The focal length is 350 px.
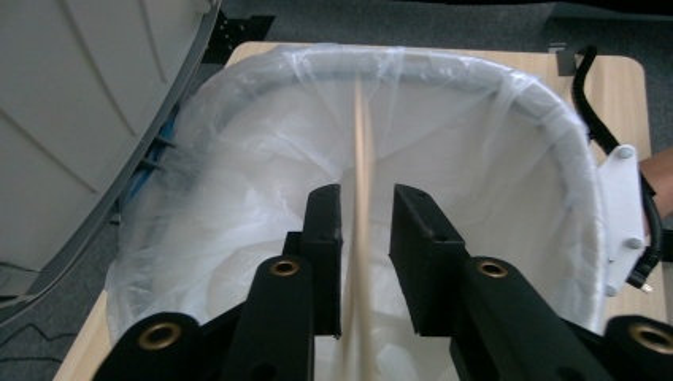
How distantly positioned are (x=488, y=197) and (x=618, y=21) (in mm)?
1552

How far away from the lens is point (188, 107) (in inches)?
7.68

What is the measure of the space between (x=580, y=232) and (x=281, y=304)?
12.8 cm

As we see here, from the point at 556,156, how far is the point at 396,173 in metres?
0.122

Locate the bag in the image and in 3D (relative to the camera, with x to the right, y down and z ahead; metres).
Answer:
(494, 181), at (0.099, -0.006, 0.217)

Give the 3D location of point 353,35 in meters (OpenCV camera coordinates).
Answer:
(0.074, -0.685, 1.519)

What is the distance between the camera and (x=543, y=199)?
16.3 cm

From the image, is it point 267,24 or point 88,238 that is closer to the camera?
point 88,238

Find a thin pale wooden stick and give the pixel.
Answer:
(361, 197)

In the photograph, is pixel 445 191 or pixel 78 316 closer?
pixel 445 191

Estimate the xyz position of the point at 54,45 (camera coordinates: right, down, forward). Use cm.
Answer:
(-9.8, -5.1, 11.9)

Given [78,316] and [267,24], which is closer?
[78,316]

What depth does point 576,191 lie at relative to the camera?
0.141 m

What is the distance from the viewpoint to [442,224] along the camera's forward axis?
8.2 cm

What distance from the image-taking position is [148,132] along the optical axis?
0.173 metres

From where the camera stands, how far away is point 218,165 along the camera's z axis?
0.672ft

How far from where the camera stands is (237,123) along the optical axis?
8.46 inches

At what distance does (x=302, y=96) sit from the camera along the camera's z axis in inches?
8.75

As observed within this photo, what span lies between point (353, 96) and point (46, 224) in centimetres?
16.5
